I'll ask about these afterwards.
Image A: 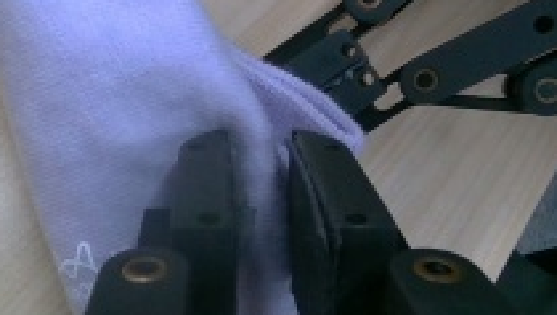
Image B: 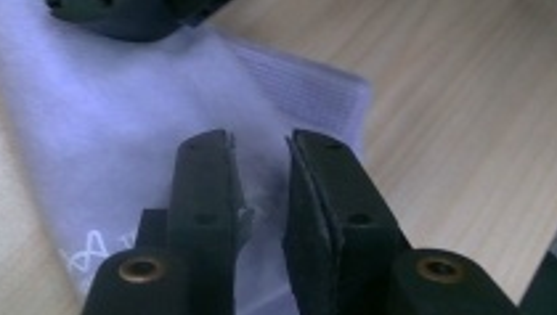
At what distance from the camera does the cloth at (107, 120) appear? 9.5 centimeters
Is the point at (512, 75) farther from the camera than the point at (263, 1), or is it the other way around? the point at (512, 75)
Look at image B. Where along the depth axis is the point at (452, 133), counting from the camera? 17.7 centimeters
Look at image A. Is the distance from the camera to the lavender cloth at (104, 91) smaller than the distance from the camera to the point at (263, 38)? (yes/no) yes
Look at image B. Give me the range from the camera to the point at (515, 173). 18.5 centimeters
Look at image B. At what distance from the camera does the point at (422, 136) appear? 17.2 centimeters
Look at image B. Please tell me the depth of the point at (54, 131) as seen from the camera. 9.4 centimeters
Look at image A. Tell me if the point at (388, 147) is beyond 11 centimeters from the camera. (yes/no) yes
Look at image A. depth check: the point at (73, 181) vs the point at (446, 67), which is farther the point at (446, 67)
